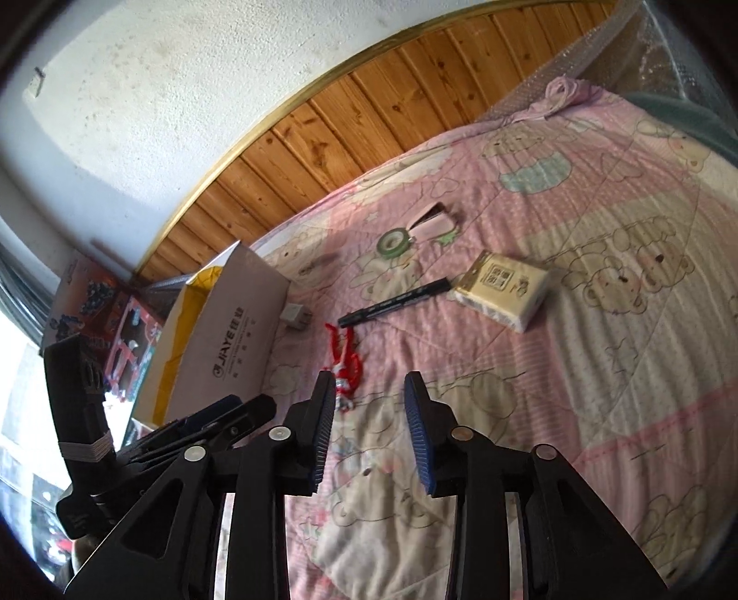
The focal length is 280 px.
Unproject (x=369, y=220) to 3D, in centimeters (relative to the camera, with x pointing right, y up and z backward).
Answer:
(0.6, 13.9, -45.0)

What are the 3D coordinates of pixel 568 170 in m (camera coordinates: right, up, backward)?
(0.260, 0.174, -0.265)

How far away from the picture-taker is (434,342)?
0.859 feet

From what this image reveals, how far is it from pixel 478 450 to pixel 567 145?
0.43 m

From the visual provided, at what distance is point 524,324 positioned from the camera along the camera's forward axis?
205mm

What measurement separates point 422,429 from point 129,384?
93.9 centimetres

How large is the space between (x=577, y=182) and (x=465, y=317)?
22.9 cm

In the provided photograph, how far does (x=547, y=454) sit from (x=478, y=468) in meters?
0.02

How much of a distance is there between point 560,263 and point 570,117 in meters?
0.33

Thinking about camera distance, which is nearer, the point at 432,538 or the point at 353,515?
the point at 432,538

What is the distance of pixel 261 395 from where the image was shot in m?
0.18

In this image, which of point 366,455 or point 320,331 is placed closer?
point 366,455

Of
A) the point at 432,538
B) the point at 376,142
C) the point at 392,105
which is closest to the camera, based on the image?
the point at 432,538

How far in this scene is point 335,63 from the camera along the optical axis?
350 millimetres

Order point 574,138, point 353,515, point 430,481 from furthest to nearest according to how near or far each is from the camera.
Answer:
point 574,138 > point 353,515 > point 430,481

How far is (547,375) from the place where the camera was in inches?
7.19

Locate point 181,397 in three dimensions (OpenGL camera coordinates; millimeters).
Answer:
(-214, -106, -269)

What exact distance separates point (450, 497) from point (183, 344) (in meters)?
0.53

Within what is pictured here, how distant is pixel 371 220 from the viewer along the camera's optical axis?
0.45 metres

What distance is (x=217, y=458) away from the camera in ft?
0.23

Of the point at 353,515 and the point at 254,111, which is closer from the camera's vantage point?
the point at 353,515

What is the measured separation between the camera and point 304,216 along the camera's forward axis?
585 mm

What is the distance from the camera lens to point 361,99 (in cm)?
40.2
